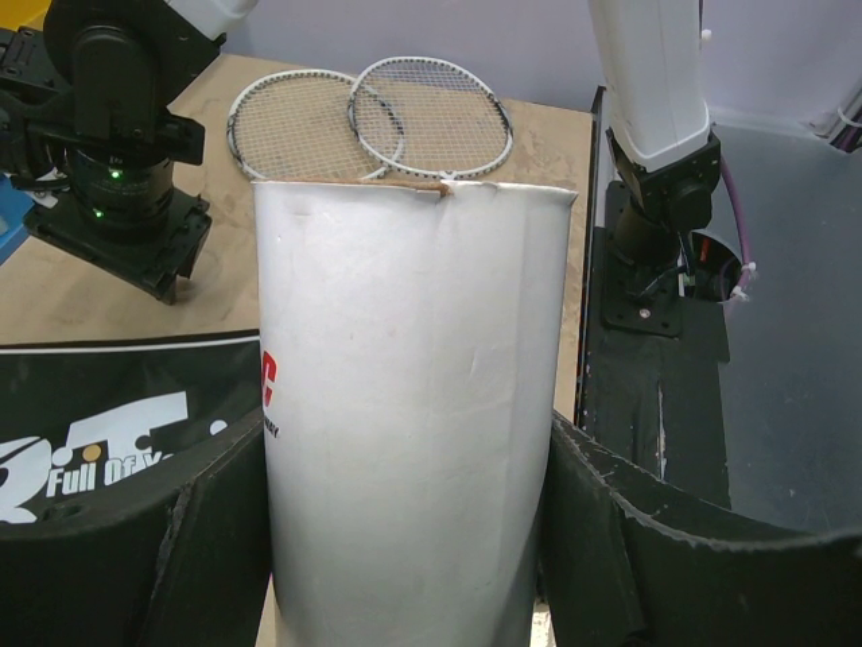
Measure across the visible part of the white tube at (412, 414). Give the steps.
Actual size ≈ 5.4 cm
Edges: (266, 414), (551, 414)
Size in the image = 551 - 266 = 285 px
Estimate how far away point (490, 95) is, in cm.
67.7
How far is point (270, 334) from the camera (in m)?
0.092
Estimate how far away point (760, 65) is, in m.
0.626
